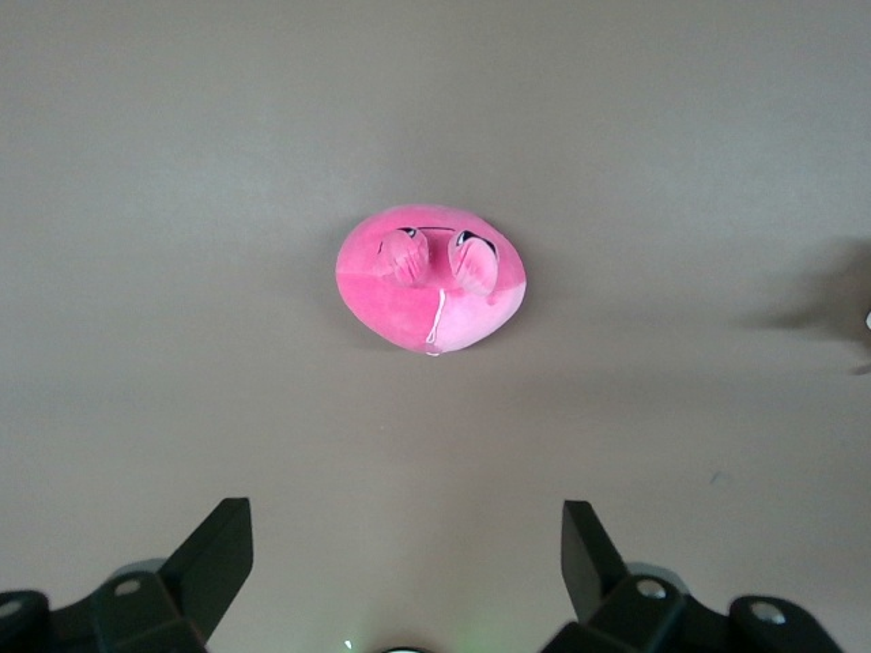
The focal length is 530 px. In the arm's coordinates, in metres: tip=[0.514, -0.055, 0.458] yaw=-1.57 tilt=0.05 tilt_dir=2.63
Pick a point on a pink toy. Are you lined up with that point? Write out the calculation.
Pink toy: at (430, 278)
Spot straight below the gripper: (438, 347)
Gap right in the image ≈ -0.005 m
Gap up in the image ≈ 0.070 m
Image right, in the arm's axes = (cos(yaw), sin(yaw)) = (cos(-1.57), sin(-1.57)) = (0.001, -1.000)
Image up, in the arm's axes = (-sin(yaw), cos(yaw)) = (1.000, 0.001)
Move = gap right × image right + gap up × image up = -0.005 × (0.001, -1.000) + 0.070 × (1.000, 0.001) = (0.070, 0.005) m
New position = tip + move = (0.514, -0.055) + (0.070, 0.005) = (0.584, -0.050) m
Distance to move = √(0.070² + 0.005²) = 0.070 m
Lined up (within 0.02 m)? 0.070 ≥ 0.02, so no
